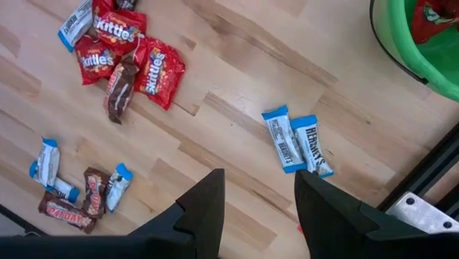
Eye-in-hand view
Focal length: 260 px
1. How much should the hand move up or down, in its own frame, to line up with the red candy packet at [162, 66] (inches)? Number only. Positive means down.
-1.1
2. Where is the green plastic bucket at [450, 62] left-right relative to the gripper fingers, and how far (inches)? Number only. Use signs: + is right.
8.2
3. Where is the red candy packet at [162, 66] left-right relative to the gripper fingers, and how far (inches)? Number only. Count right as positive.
-4.7
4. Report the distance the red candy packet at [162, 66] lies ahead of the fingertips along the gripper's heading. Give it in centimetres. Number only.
25.9
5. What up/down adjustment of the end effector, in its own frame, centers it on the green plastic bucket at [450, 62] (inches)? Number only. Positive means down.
-1.5
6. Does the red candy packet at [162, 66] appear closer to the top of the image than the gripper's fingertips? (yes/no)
Yes.
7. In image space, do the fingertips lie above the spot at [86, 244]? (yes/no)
Yes.
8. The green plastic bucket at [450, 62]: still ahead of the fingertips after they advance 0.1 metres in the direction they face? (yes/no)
Yes.
